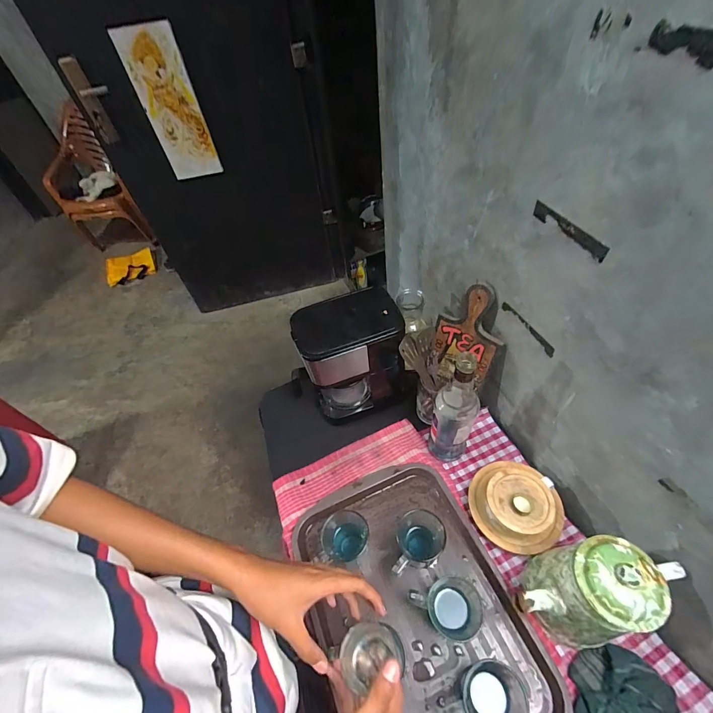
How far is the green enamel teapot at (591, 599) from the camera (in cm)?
48.4
